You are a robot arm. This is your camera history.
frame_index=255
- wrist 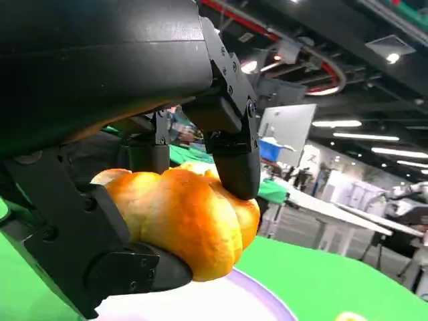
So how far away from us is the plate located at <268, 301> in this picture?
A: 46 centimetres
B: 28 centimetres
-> B
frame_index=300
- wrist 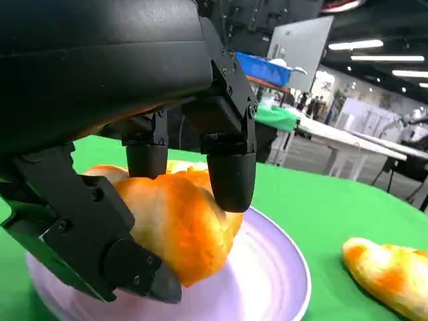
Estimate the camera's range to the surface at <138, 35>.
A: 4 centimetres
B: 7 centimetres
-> B
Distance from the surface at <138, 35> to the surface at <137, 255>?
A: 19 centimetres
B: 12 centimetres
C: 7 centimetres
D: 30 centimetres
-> C
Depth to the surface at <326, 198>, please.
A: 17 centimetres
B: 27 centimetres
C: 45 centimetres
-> C
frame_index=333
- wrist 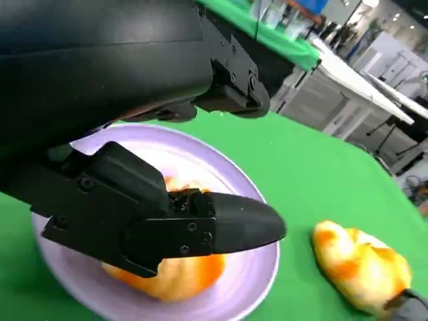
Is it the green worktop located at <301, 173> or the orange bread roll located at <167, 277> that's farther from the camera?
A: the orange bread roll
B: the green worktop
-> B
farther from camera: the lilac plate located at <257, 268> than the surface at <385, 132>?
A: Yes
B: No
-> B
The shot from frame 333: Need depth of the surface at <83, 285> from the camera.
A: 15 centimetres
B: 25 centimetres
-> A
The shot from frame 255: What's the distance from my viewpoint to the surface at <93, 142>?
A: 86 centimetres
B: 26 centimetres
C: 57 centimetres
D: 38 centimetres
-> A
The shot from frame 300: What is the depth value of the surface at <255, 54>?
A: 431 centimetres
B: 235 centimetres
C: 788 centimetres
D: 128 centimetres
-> B
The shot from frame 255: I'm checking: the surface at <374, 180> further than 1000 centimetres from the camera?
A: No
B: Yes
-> A
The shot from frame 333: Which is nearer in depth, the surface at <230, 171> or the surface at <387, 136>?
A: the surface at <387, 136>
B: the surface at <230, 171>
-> B
